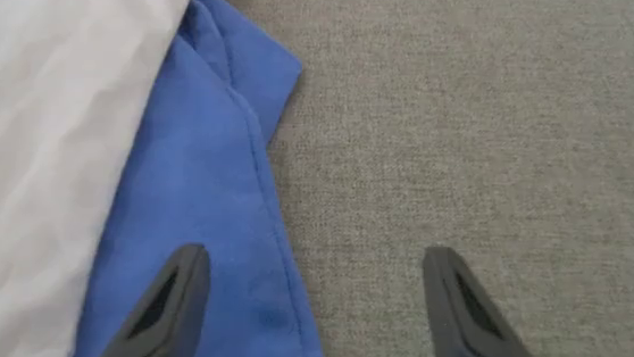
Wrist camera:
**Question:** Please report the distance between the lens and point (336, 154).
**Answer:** 17.1 cm or so.

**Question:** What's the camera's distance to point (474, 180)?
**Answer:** It's 16.6 cm away.

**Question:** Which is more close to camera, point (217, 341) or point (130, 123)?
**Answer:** Should be point (217, 341).

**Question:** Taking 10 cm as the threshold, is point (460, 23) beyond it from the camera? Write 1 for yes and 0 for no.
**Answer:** 1

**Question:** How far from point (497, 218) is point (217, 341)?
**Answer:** I'd say 8.4 cm.

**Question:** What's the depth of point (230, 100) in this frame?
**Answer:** The camera is 16.6 cm from point (230, 100).

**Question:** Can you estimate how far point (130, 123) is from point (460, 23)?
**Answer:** Just about 14.3 cm.

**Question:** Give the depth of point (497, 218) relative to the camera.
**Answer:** About 15.6 cm.

